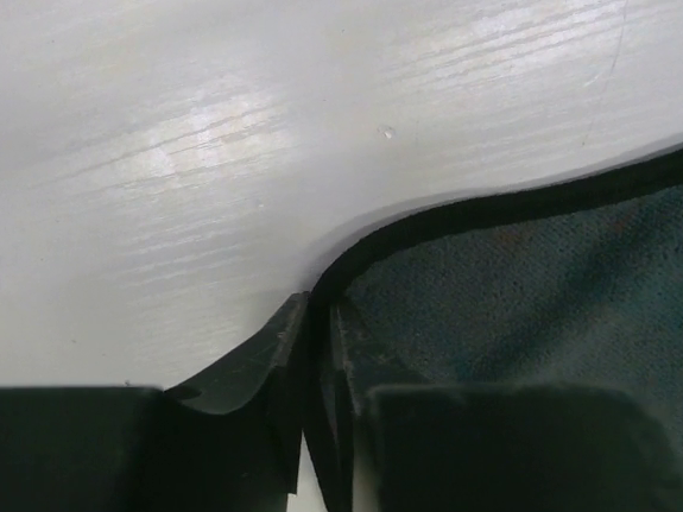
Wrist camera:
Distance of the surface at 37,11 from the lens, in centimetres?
Roughly 12.1 centimetres

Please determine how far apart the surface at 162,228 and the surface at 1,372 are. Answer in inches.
Roughly 3.0 inches

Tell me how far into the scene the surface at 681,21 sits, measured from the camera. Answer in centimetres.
Roughly 12.8 centimetres

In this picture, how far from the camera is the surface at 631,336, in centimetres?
Roughly 15.2 centimetres

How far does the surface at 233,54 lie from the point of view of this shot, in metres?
Roughly 0.127 metres

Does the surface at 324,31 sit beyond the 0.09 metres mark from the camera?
Yes

